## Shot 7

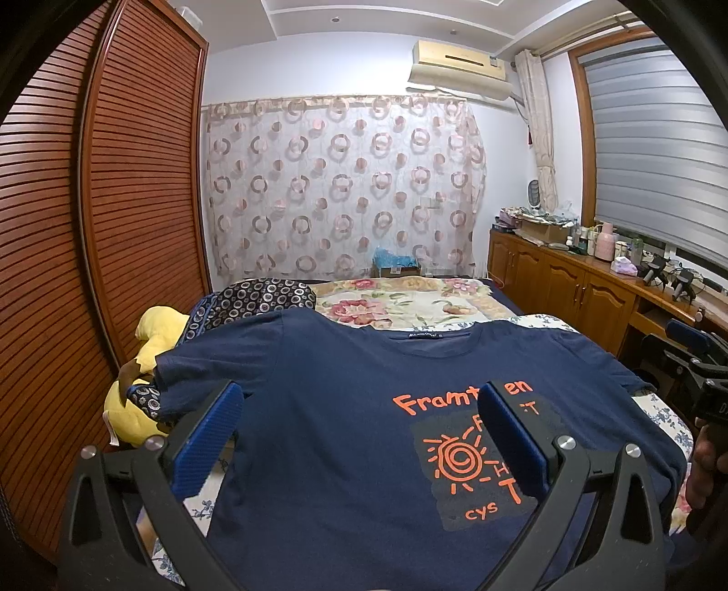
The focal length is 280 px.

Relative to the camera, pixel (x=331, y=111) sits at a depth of 1.74 m.
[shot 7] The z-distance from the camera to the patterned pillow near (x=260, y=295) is 0.43 m.
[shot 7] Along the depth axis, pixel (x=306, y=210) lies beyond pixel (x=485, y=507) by 1.84 m.
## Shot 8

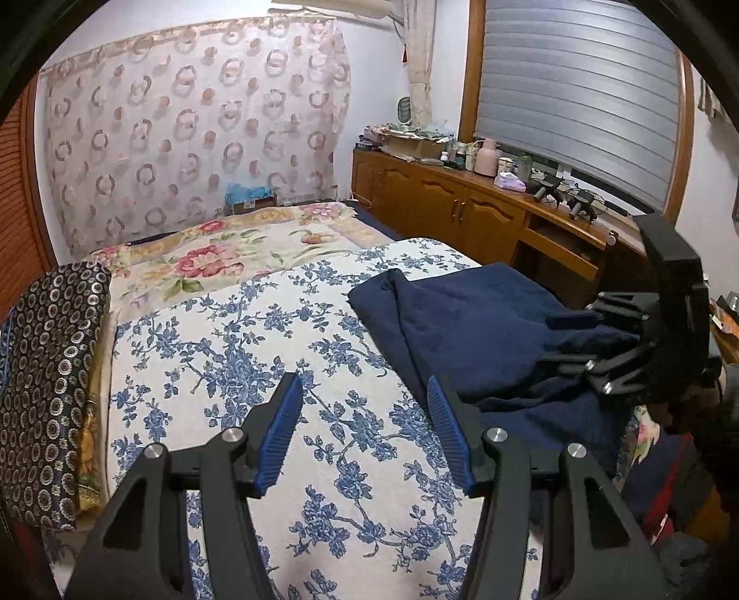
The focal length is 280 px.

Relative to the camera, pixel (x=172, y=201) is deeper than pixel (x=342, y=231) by 0.29 m.
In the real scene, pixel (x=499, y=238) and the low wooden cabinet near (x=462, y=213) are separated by 0.26 m, point to point.
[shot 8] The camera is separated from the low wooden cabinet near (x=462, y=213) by 1.40 m.
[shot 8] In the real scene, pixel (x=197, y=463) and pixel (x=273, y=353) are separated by 0.21 m, point to point.
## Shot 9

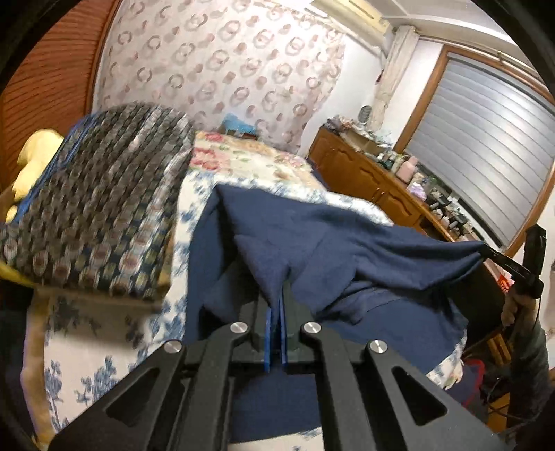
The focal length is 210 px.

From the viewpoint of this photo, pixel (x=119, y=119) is 0.21 m away.
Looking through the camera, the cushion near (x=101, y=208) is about 0.14 m away.
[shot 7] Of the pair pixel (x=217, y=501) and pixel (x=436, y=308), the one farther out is pixel (x=436, y=308).
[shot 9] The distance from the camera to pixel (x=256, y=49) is 1.40 m.
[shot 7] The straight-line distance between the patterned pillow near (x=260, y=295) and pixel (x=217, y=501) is 0.32 m.
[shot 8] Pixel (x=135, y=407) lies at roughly 0.19 m from the camera.
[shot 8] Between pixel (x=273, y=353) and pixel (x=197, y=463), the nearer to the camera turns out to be pixel (x=197, y=463).
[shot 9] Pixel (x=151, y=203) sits 0.16 m from the camera.
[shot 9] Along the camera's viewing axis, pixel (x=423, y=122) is 1.48 m out.
